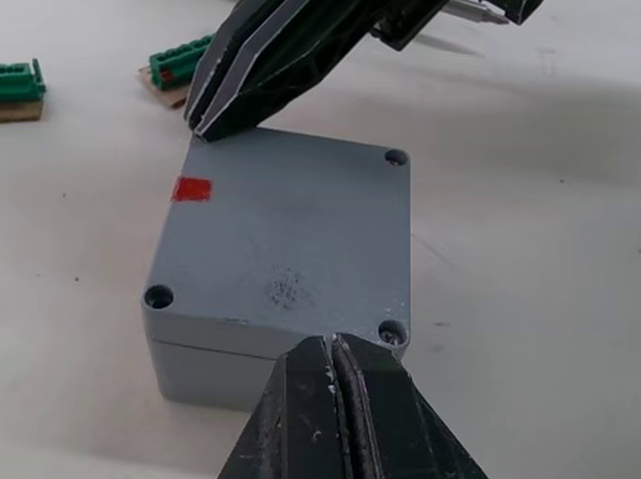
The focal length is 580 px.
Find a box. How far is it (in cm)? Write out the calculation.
Pixel: (285, 243)
Edges: (151, 269), (408, 269)
Span in the image = 408 − 151 = 257 px
Actual span ≈ 6.9 cm
Distance = focal length × actual span / span in the image = 580 × 6.9 / 257 = 15.6 cm
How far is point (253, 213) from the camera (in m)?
0.163
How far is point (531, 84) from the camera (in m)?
0.308
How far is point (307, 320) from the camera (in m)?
0.146
